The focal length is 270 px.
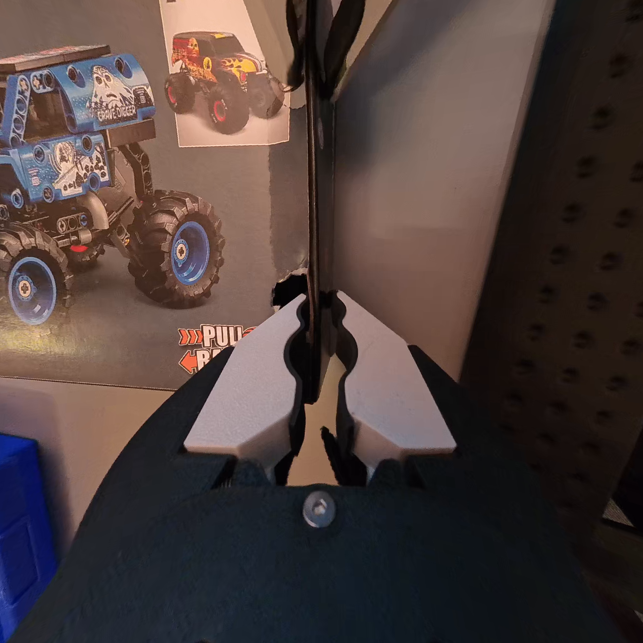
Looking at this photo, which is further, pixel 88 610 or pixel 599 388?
pixel 599 388

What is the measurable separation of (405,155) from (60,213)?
18.9cm

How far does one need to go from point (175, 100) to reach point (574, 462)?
11.34 inches

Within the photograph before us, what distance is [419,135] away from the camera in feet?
0.529

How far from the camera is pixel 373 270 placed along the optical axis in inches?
7.14

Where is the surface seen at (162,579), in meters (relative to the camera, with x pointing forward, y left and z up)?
(0.041, 0.024, -0.039)

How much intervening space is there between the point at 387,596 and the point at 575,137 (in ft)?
0.661

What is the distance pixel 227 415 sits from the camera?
71 mm

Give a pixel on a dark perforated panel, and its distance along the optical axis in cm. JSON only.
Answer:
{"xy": [574, 278], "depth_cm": 14.6}

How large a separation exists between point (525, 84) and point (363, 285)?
5.48 inches

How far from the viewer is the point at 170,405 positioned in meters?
0.073

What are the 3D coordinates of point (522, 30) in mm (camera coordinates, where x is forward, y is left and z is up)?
(144, -107, 155)

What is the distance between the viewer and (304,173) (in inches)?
4.55

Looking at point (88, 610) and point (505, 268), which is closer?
point (88, 610)

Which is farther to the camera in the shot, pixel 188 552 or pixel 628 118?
pixel 628 118

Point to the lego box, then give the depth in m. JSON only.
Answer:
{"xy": [139, 208], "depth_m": 0.128}

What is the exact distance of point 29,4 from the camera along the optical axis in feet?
0.377

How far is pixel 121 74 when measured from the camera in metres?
0.117

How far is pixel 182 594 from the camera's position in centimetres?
4.0
